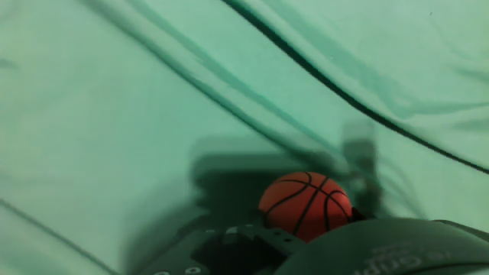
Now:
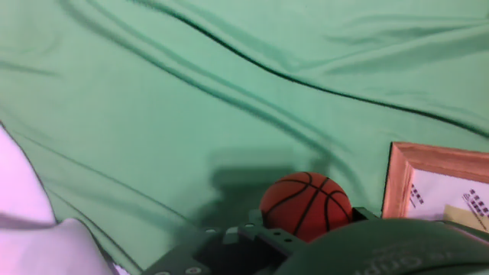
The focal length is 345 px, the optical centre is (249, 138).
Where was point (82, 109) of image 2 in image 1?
[45, 130]
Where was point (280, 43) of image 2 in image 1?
[383, 67]
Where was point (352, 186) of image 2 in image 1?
out of view
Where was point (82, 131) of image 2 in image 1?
[40, 166]
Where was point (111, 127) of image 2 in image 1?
[88, 165]
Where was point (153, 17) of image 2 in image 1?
out of view
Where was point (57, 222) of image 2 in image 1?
out of view
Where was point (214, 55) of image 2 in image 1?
[275, 72]
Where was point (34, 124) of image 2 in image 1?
out of view
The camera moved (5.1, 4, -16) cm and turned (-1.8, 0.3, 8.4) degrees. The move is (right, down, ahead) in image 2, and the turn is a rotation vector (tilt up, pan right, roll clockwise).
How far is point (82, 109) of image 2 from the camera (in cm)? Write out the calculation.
Same point in image 1: (45, 130)
Lens distortion: small
Corrected for the turn = (45, 130) rotated by (1.8, -0.3, -8.4) degrees = (43, 149)
Shift in y = 149 - 109 = 40 px
Pixels from centre = 149 - 138 = 11 px
Depth = (focal length * move down - pixels from centre * move ahead) / shift = (345 * 4 - 11 * (-16)) / 40 = (1380 - (-176)) / 40 = 1556 / 40 = 38.9 cm
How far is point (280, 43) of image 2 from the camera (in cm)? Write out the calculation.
Same point in image 1: (383, 67)
Lens distortion: small
Corrected for the turn = (383, 67) rotated by (1.8, -0.3, -8.4) degrees = (369, 37)
Shift in x = 369 - 280 = 89 px
Pixels from centre = 369 - 249 = 120 px
Depth = (focal length * move right - pixels from centre * move ahead) / shift = (345 * 5.1 - 120 * (-16)) / 89 = (1759.5 - (-1920)) / 89 = 3679.5 / 89 = 41.3 cm
